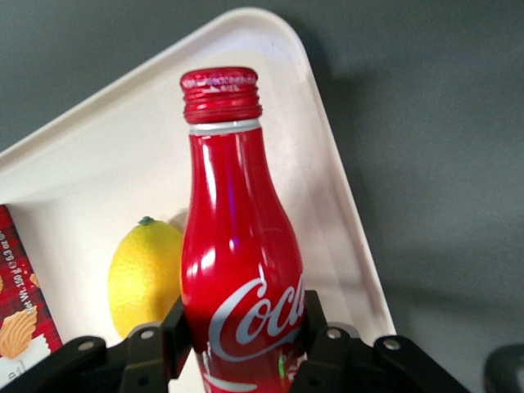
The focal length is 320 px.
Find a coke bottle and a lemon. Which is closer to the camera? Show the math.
Coke bottle: pixel (241, 270), depth ≈ 10.9 cm
Lemon: pixel (144, 286), depth ≈ 16.2 cm
Depths: 10.9 < 16.2
Closer: coke bottle
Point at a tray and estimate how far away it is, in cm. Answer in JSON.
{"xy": [108, 164], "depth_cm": 21.8}
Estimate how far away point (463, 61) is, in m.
0.134
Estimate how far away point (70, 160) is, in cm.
23.0
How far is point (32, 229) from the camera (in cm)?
25.9
